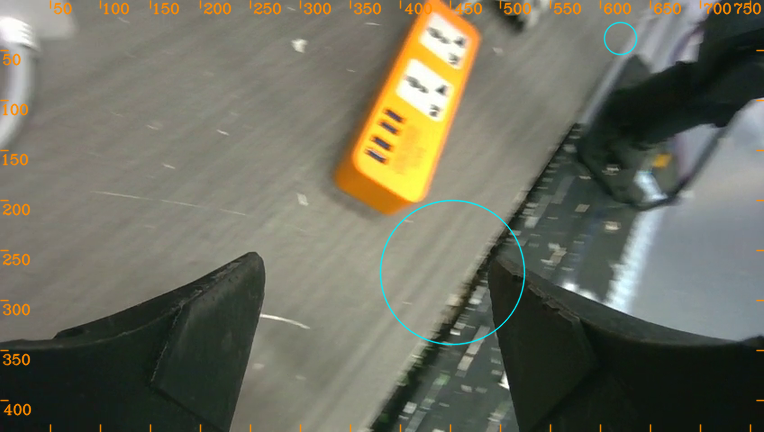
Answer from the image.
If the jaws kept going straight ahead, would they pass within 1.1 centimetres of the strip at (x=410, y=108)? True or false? False
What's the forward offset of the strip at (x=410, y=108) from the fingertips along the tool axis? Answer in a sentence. The fingertips would draw level with the strip at (x=410, y=108) after a forward move of 12.7 centimetres.
